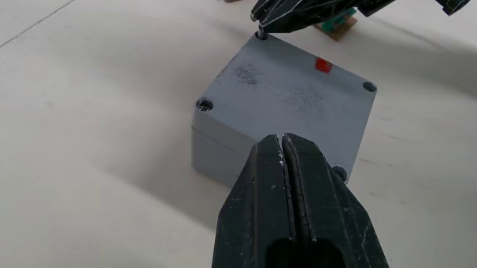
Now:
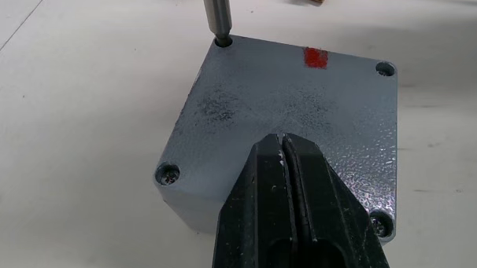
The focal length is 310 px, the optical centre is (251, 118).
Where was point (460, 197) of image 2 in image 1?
[402, 204]
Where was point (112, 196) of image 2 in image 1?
[141, 127]
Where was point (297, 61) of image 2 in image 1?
[309, 64]
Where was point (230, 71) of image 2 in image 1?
[262, 56]
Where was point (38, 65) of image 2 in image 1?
[104, 19]
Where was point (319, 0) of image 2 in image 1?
[336, 38]
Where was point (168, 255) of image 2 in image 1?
[173, 179]
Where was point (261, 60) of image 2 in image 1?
[285, 56]
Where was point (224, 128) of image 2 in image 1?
[249, 89]
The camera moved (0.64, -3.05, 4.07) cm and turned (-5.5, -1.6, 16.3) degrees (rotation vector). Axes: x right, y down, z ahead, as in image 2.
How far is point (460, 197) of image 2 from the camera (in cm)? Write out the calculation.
Same point in image 1: (402, 204)
Lens distortion: small
Corrected for the turn = (402, 204) rotated by (5.5, 1.6, -16.3) degrees = (424, 128)
Disparity in y = 128 − 197 = -69 px
Pixels from centre = 128 − 118 = 10 px
Depth = (focal length × move down − pixels from centre × move ahead) / disparity = (310 × (-3.05) − 10 × 4.07) / (-69) = (-945.5 − 40.7) / (-69) = -986.2 / (-69) = 14.3 cm
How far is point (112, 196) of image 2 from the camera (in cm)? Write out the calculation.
Same point in image 1: (141, 127)
Lens distortion: small
Corrected for the turn = (141, 127) rotated by (5.5, 1.6, -16.3) degrees = (154, 127)
Disparity in y = 127 − 196 = -69 px
Pixels from centre = 127 − 118 = 9 px
Depth = (focal length × move down − pixels from centre × move ahead) / disparity = (310 × (-3.05) − 9 × 4.07) / (-69) = (-945.5 − 36.63) / (-69) = -982.13 / (-69) = 14.2 cm
